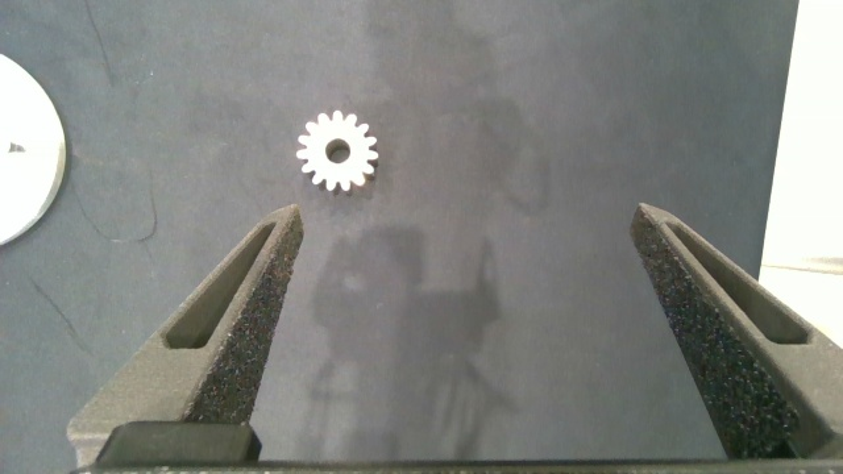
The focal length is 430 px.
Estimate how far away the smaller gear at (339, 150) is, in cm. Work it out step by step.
Physical size ≈ 4.6 cm
Edges: (299, 150), (373, 150)
Apparent size = 373 - 299 = 74 px
Distance from the camera = focal length * physical size / apparent size = 430 * 4.6 / 74 = 26.7 cm
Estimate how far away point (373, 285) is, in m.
0.306
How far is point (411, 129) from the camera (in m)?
0.305
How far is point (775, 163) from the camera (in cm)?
34.3
